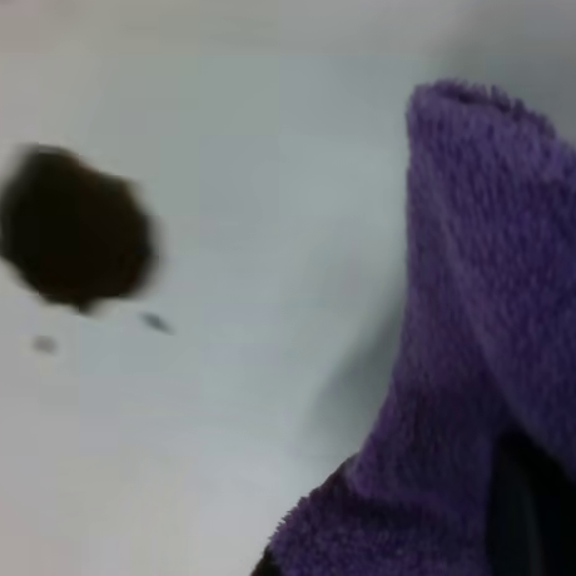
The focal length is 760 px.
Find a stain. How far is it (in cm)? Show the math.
Location: (74, 234)
Endpoints: (41, 297), (106, 174)
Size in the image = √((106 − 41)² + (297 − 174)²) = 139 px
Physical size ≈ 3.8 cm
Distance = focal length × physical size ÷ size in the image = 760 × 3.8 ÷ 139 = 20.8 cm
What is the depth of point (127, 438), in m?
0.21
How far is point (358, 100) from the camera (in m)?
0.18
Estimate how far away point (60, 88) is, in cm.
19.3
